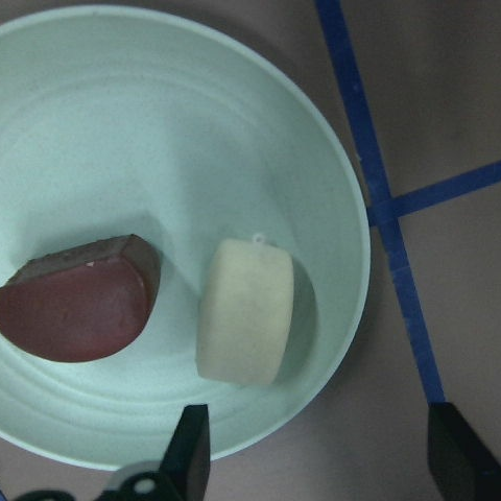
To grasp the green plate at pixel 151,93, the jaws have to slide left.
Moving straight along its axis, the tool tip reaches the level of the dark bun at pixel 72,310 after 2.8 cm.
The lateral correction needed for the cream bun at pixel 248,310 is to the left.
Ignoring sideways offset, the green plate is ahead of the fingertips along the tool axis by 4.8 cm.
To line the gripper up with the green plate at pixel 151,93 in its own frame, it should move 6.4 cm to the left and 11.8 cm up.
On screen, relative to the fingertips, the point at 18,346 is higher.
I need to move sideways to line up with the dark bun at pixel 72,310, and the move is 9.2 cm to the left.
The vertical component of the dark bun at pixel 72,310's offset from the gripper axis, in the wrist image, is 3.3 cm up.
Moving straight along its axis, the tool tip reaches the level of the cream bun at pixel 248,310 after 5.2 cm.
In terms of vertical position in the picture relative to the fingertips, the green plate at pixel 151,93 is further up.
